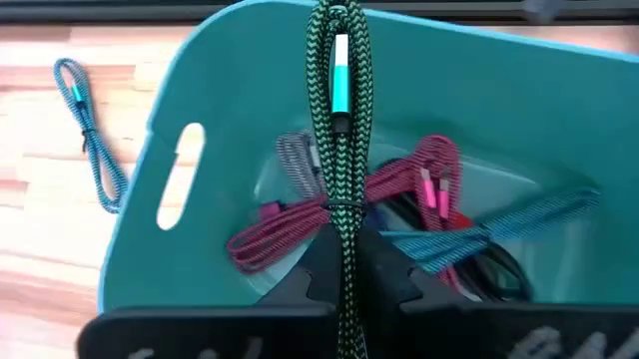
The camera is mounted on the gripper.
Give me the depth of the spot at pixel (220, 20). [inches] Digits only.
6.3
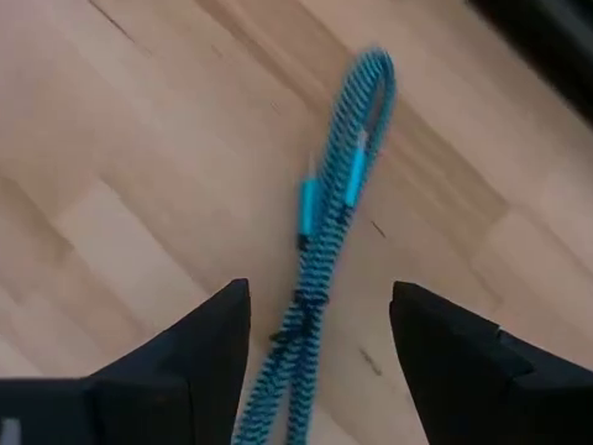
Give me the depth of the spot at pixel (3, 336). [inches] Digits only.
5.2
